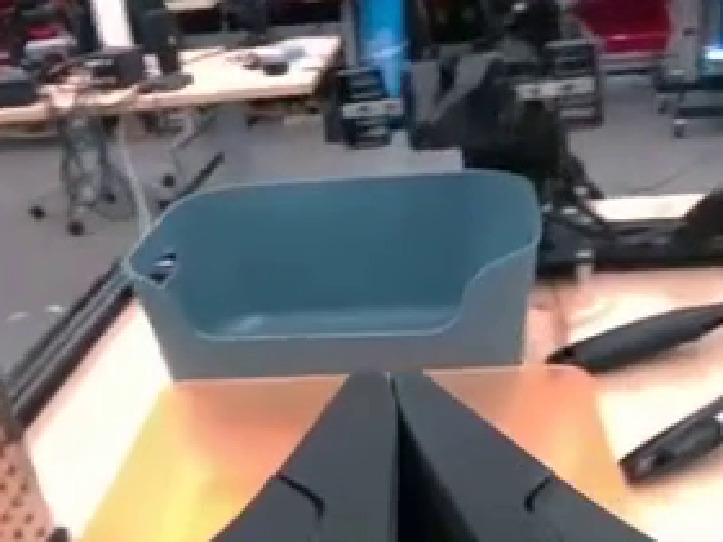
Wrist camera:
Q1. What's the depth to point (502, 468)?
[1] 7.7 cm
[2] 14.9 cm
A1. 1

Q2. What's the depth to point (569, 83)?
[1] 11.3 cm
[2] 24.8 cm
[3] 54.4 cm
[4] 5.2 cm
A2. 3

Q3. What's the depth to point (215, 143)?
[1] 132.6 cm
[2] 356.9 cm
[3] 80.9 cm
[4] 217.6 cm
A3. 2

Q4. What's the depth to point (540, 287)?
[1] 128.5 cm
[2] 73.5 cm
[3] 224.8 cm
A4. 2

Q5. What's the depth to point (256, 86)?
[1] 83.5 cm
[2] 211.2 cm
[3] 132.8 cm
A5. 2

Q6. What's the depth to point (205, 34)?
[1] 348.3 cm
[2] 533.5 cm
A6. 1

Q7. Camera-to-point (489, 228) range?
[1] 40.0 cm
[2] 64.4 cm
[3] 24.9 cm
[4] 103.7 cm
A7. 2

